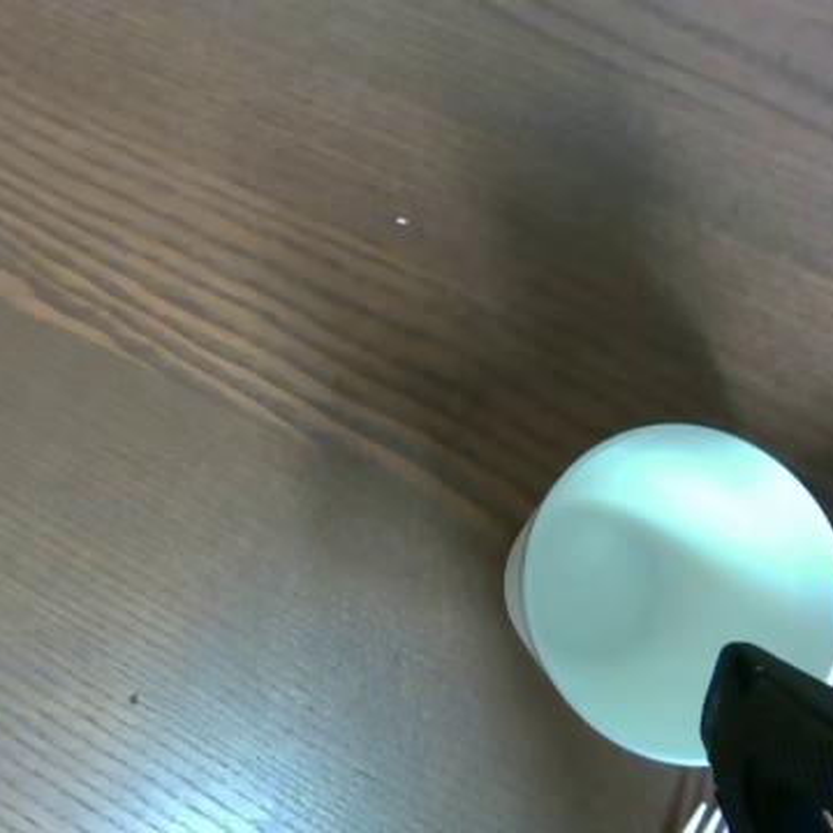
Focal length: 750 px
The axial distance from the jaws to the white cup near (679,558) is 0.131 m.
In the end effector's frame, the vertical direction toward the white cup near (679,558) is down.
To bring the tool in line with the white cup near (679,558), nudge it right.
